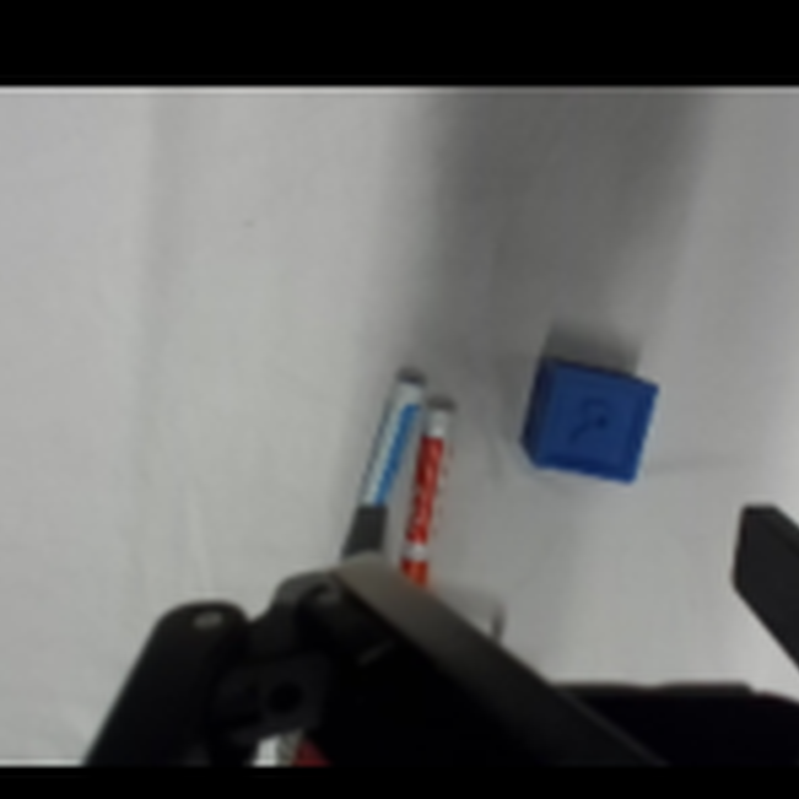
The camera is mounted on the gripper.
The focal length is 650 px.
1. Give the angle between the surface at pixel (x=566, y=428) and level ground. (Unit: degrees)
3 deg
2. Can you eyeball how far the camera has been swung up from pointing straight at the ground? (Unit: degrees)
8 deg
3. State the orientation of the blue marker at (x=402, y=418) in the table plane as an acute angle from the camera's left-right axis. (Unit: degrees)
69 deg
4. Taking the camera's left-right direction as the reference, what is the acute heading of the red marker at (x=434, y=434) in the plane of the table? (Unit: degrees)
83 deg
